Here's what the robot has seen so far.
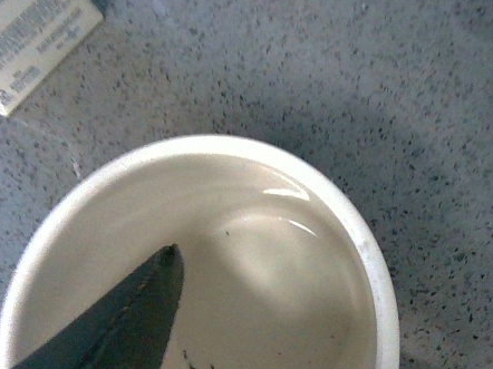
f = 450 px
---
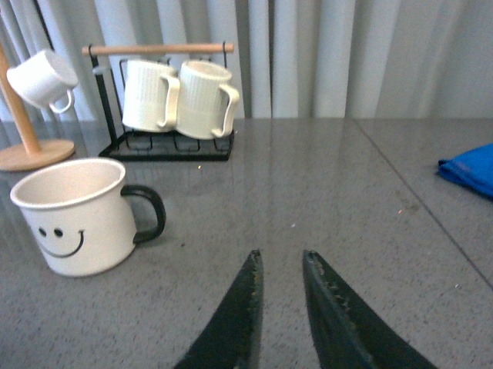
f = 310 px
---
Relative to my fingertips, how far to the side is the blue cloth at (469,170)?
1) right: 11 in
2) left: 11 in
1) right: 11 in
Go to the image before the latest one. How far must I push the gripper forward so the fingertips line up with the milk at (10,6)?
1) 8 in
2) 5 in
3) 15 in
2) 5 in
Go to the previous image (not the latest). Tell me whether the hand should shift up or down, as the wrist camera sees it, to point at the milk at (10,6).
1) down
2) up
2) up
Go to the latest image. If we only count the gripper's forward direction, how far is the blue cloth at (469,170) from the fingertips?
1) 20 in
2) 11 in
2) 11 in
